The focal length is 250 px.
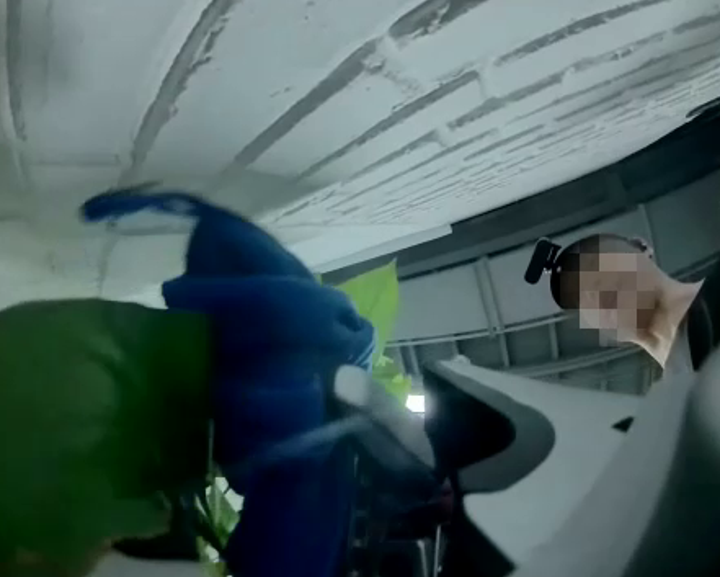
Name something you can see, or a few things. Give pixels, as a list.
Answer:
- large blurred leaf (12,443)
- cloth (273,394)

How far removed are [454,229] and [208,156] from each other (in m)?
2.34

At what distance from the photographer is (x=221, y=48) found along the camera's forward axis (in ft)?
0.18

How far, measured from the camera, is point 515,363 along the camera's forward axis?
2.23 m

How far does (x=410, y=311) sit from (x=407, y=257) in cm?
54.6

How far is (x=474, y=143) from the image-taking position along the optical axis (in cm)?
25.5

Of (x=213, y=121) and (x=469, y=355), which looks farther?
(x=469, y=355)

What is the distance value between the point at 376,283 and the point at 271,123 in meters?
0.30

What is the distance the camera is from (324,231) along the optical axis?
1.694ft

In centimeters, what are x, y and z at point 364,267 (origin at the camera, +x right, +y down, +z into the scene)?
(5.6, -23.0, 270.9)

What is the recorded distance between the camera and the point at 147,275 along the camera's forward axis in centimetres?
37.1

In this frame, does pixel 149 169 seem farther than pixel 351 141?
No

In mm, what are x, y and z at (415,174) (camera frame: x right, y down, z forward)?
(79, -152, 312)

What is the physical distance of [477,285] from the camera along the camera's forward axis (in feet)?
6.40

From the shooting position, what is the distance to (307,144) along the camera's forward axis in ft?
0.51

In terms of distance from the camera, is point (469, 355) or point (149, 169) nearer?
point (149, 169)

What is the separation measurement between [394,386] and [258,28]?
0.37 m

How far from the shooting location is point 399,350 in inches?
106.21
